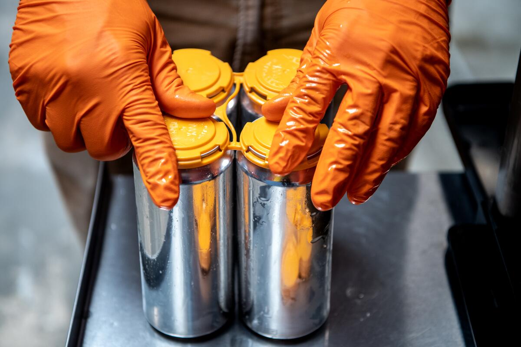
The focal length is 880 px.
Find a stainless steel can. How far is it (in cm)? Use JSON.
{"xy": [281, 248], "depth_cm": 61.0}
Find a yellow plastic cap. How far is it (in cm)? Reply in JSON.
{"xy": [264, 139], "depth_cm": 59.0}
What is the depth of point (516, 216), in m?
0.668
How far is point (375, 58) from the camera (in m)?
0.602
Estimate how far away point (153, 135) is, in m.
0.582
